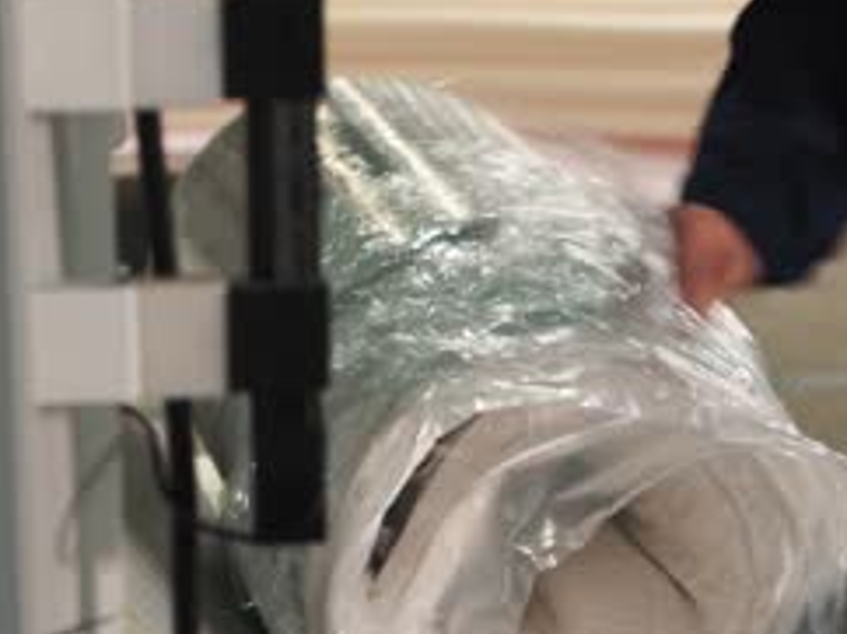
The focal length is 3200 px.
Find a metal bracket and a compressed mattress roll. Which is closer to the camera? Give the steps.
Metal bracket: pixel (120, 50), depth ≈ 177.3 cm
Compressed mattress roll: pixel (544, 495), depth ≈ 240.1 cm
Compare the depths: 177.3 < 240.1
Closer: metal bracket
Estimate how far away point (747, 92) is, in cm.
270.4
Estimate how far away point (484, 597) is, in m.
2.417
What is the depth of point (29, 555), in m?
1.779
